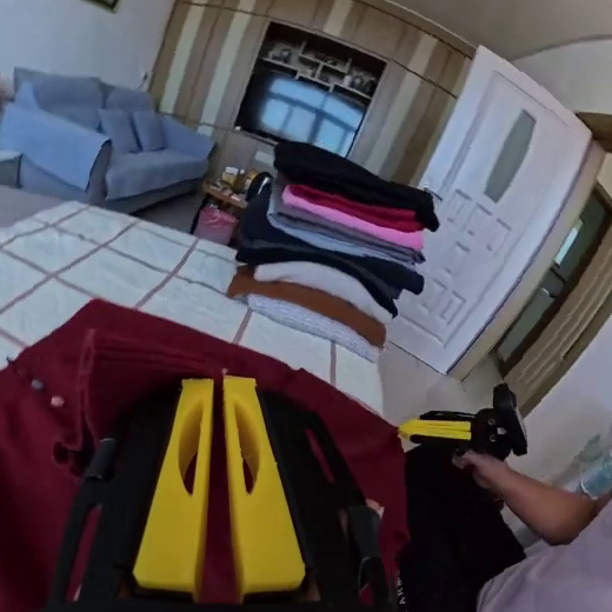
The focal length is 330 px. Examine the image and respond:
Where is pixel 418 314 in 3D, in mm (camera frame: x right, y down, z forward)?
(927, 45, 2747)

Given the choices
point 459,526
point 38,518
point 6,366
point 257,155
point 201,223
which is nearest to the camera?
point 38,518

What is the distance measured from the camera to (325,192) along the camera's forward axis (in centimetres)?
66.5

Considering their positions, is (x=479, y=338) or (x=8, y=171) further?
(x=479, y=338)

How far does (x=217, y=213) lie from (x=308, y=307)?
6.349 ft

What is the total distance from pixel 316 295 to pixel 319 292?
1.2 centimetres

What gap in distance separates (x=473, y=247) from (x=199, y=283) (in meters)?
2.35

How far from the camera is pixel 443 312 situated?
8.834ft

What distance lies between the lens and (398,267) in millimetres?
753

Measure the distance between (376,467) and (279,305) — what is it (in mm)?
420

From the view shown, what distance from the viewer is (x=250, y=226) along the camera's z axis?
0.71m

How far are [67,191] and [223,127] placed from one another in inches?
106.80

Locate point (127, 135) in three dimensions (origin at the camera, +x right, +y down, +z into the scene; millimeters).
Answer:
(-1518, -1701, 2670)

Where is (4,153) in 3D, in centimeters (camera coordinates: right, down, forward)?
(-180.8, -116.0, 147.2)

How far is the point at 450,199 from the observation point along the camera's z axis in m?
2.42

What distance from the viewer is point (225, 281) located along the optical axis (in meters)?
0.86

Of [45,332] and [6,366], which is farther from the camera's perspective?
[45,332]

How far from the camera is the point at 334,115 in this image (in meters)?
4.06

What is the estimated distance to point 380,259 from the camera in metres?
0.74

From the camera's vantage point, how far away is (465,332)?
2700 millimetres

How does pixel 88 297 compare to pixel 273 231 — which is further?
pixel 273 231

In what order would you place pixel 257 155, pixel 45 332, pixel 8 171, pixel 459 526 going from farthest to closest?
pixel 257 155
pixel 8 171
pixel 459 526
pixel 45 332

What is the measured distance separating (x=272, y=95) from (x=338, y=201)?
407.2 cm
